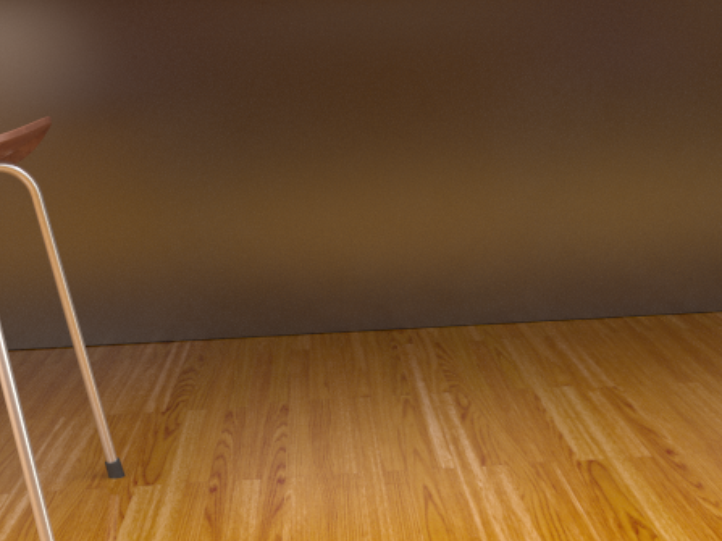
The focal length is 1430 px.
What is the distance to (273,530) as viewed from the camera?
53.9 inches

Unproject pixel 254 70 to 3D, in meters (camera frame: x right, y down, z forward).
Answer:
(-0.16, -0.31, 2.21)

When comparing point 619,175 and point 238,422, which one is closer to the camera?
point 238,422

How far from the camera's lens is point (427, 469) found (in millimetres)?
1539

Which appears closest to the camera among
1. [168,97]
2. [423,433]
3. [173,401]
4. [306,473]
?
[306,473]

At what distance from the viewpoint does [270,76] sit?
2.21 metres

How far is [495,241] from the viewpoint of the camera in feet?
7.42

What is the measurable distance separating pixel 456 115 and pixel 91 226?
0.59 m

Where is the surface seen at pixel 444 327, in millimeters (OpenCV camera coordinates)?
(134, 91, 2283)

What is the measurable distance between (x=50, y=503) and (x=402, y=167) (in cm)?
94

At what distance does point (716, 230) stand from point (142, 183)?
0.91 m

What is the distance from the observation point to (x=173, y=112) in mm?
2212

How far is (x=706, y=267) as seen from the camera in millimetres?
2282

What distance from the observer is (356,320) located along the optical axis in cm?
228

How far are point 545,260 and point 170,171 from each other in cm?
60

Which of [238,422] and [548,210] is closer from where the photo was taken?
[238,422]

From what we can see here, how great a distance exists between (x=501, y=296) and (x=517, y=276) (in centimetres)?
4

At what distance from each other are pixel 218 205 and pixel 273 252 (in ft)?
0.37

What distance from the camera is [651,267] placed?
7.48 feet

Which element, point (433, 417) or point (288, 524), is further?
point (433, 417)

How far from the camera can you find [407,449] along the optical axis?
1.62 metres

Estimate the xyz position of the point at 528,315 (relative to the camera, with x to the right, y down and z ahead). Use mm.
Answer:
(268, 73, 2284)

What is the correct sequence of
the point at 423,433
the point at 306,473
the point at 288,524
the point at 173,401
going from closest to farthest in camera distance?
the point at 288,524, the point at 306,473, the point at 423,433, the point at 173,401
